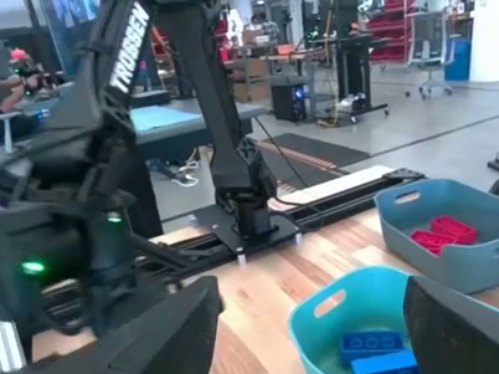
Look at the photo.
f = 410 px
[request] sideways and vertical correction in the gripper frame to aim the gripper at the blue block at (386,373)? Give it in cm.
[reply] right by 9.2; down by 20.1
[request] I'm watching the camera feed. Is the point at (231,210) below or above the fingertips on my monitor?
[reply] above
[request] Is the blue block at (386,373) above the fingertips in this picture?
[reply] no
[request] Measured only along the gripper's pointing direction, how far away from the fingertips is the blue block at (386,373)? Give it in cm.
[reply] 20.3
